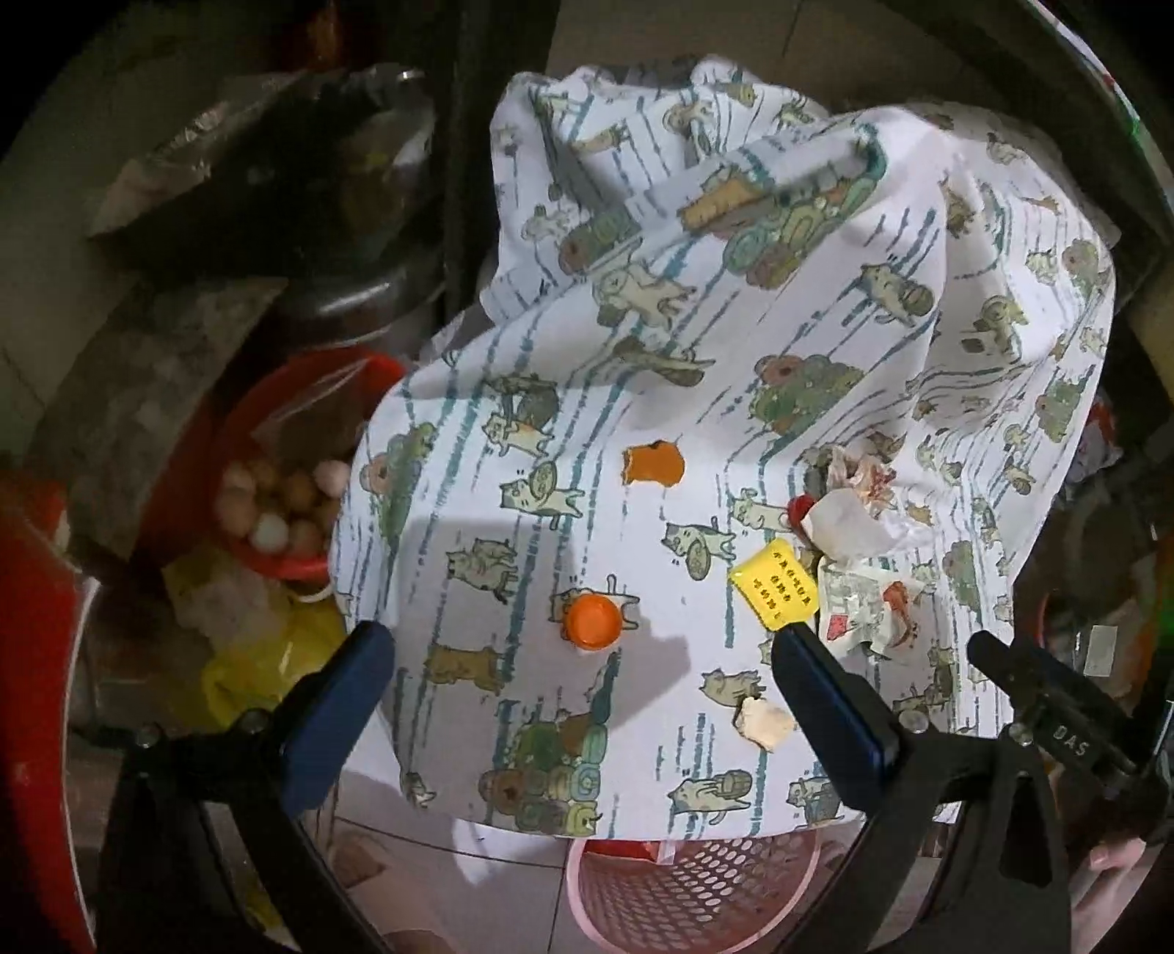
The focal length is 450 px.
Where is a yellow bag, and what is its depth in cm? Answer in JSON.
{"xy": [246, 653], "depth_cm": 27.2}
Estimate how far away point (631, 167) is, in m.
0.25
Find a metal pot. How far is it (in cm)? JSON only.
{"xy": [367, 184], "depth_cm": 25.1}
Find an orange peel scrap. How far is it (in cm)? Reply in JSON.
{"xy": [654, 464], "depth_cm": 29.2}
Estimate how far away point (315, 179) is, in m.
0.24
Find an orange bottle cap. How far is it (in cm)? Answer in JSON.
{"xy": [595, 621], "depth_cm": 23.6}
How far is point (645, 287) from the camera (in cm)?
16.9
